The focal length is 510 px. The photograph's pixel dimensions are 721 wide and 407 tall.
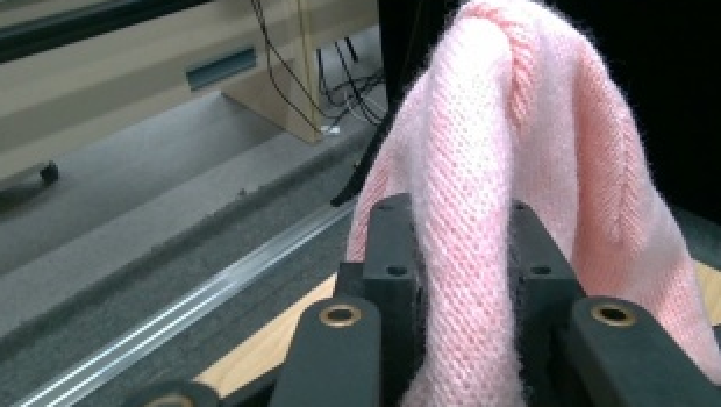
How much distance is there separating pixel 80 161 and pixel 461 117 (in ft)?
6.186

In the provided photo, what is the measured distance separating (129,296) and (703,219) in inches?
58.48

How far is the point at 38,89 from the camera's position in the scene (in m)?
1.125

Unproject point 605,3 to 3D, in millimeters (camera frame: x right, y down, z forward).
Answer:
(550, -449, 1092)

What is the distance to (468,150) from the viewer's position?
0.091 m

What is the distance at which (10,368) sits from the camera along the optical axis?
3.776ft

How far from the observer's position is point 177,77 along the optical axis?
133.3 cm

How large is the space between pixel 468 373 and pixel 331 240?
133.9 cm

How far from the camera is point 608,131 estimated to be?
13.2cm

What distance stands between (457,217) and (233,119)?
1.905 meters

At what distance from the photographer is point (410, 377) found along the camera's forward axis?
8.3 cm

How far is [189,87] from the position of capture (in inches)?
53.70

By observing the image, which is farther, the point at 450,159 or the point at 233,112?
the point at 233,112

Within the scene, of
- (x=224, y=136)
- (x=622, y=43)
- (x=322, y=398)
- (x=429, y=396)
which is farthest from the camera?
(x=224, y=136)

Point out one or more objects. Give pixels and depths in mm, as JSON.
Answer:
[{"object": "knit", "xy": [484, 277], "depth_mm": 82}]

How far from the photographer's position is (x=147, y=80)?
4.192 feet

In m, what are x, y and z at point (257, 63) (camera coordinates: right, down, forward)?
(-0.295, -0.403, 1.483)

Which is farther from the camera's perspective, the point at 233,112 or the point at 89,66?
the point at 233,112
